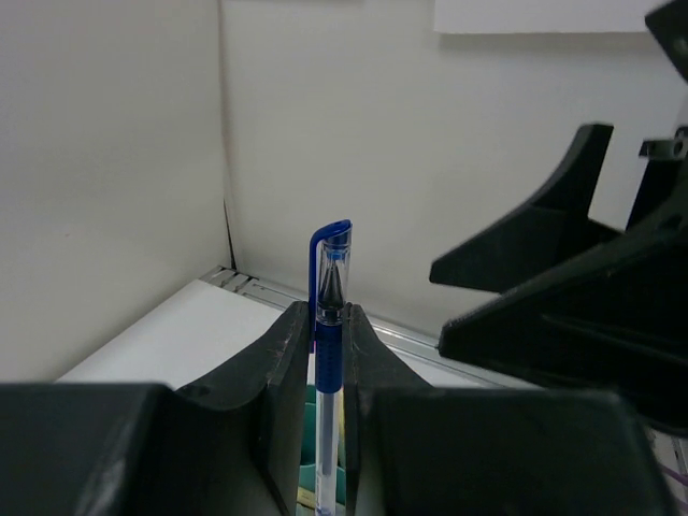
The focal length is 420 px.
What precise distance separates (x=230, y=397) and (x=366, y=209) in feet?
1.976

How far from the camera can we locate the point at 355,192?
0.652m

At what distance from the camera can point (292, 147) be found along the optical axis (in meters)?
0.657

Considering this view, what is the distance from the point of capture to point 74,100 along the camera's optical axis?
17.74 inches

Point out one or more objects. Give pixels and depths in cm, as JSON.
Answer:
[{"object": "pen", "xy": [331, 253], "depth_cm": 12.9}]

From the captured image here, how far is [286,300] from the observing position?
715 mm

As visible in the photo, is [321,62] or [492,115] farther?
[321,62]

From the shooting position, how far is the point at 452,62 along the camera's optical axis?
513 millimetres

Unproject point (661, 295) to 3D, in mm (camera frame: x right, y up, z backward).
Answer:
(100, -9, -129)

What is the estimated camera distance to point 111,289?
1.881 ft

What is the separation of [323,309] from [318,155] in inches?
21.30

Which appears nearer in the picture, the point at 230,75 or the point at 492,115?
the point at 492,115

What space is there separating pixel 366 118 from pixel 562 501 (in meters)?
0.603

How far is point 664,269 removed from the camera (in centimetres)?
12.6

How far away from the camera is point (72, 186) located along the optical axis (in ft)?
1.568

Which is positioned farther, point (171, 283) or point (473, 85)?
point (171, 283)

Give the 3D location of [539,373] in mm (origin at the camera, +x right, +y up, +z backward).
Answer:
(70, -38, -147)

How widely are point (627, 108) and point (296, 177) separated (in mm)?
449
